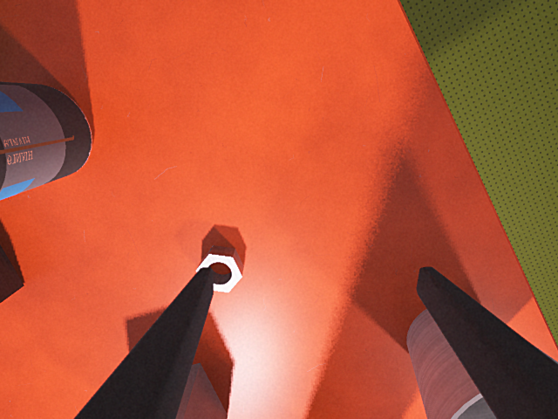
What's the spatial distance between pixel x=334, y=50 and the nut at x=228, y=258?
A. 4.7 centimeters
B. 23.5 centimeters
C. 8.0 centimeters
D. 13.7 centimeters
D.
How far does the camera sit from the nut at x=228, y=258?
A. 20.7 centimeters
B. 9.8 centimeters
C. 4.7 centimeters
A.
In terms of distance to the camera, which is greater: pixel x=556, y=40 or pixel x=334, y=50?
A. pixel x=334, y=50
B. pixel x=556, y=40
B.
For this image, is the camera closer to pixel x=68, y=91 or not, when compared with pixel x=355, y=305?
A. Yes
B. No
A.
I'd like the distance from the camera to pixel x=18, y=14.
A. 7.5 centimeters
B. 17.6 centimeters
C. 11.5 centimeters
B.
Of pixel x=286, y=107 and pixel x=403, y=351, which has the smaller depth?
A. pixel x=403, y=351
B. pixel x=286, y=107
B.
how far away is pixel x=355, y=305 from pixel x=403, y=351
A. 5.7 centimeters
B. 2.8 centimeters
C. 1.3 centimeters
A.
